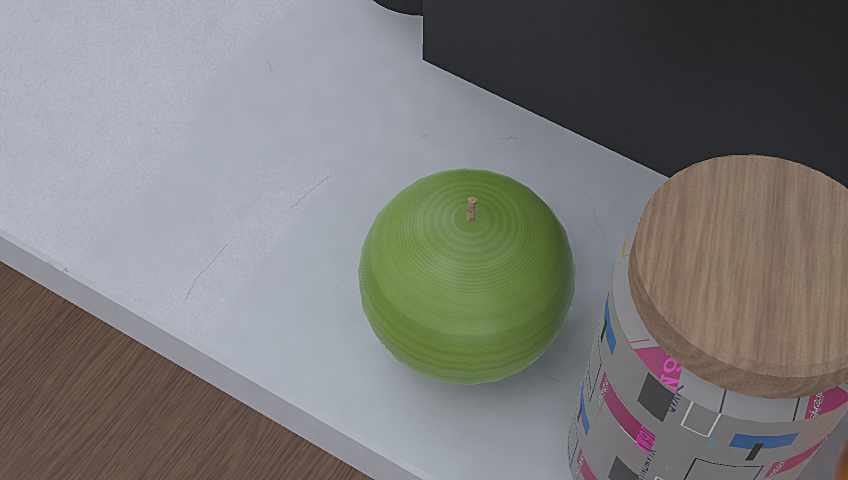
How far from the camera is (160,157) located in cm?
44.0

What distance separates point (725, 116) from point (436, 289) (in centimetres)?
13.3

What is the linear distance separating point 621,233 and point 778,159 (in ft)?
0.47

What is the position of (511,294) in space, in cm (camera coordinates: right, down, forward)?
(2.7, 1.7, 33.8)

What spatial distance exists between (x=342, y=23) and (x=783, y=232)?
264 mm

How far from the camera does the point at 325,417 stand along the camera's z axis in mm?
378

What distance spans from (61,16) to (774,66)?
302 millimetres

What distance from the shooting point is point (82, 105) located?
0.46 m

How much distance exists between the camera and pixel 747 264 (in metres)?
0.26

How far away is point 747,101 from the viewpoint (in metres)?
0.38

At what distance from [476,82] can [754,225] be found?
0.21 metres

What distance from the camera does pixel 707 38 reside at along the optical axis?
1.225ft

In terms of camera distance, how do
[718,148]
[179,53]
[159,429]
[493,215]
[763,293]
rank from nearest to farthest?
[763,293] → [493,215] → [718,148] → [179,53] → [159,429]

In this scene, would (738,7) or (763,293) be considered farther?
(738,7)

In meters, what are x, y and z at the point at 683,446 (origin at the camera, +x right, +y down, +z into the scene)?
(0.067, 0.053, 0.283)

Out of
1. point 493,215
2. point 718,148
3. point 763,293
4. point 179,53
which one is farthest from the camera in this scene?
point 179,53

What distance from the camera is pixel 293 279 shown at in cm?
40.9

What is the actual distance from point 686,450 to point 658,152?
0.17 m

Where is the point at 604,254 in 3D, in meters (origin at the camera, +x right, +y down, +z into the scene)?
(0.068, 0.005, 0.416)

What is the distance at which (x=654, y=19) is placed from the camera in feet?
1.25

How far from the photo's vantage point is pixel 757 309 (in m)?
0.26

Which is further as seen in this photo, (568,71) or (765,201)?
(568,71)
